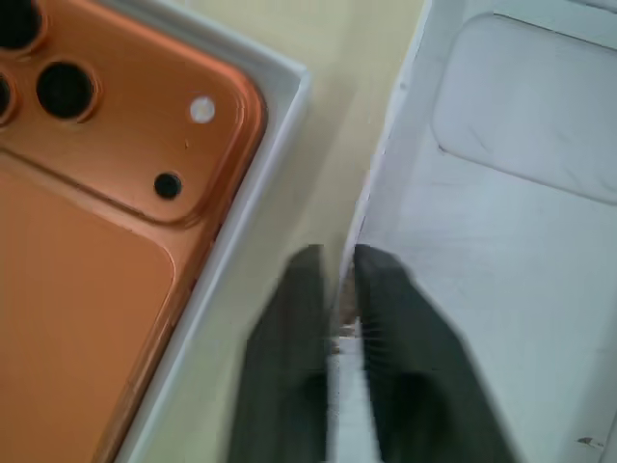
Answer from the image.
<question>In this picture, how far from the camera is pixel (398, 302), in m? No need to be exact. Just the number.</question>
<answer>0.07</answer>
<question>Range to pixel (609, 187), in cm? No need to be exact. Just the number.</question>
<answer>11</answer>
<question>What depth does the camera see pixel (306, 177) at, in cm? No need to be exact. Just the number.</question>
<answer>11</answer>
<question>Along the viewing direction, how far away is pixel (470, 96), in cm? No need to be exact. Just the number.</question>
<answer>11</answer>
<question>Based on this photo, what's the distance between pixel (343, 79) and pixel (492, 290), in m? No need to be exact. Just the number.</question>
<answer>0.08</answer>
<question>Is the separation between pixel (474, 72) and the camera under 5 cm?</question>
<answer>No.</answer>
